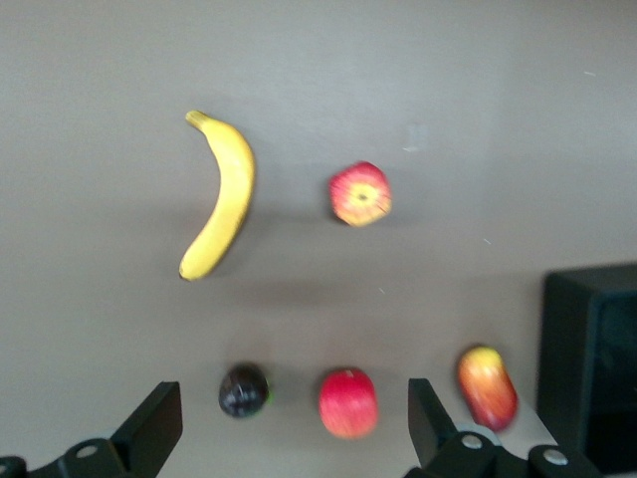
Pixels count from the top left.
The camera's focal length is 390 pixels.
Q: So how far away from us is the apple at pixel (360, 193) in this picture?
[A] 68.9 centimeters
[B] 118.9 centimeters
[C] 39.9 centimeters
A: C
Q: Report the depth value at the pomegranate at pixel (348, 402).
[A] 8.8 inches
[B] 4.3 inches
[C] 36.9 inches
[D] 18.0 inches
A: D
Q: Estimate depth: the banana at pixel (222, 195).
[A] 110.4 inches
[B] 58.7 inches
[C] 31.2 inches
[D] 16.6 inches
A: D
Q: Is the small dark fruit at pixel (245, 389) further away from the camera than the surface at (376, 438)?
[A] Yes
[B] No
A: B
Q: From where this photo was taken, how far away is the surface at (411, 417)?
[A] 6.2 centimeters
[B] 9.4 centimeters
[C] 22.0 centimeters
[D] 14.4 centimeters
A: D
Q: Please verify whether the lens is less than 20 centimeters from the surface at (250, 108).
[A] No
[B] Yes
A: A
